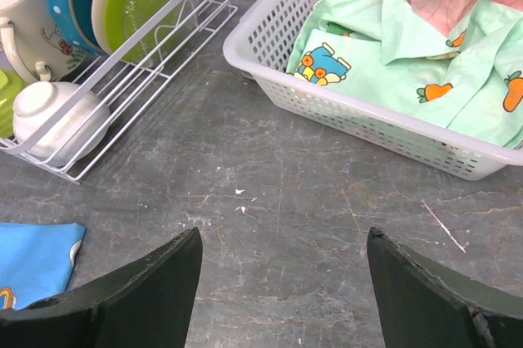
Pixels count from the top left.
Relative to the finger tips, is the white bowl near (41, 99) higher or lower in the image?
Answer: higher
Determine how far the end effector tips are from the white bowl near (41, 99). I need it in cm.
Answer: 42.2 cm
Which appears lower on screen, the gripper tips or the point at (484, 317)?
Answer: the point at (484, 317)
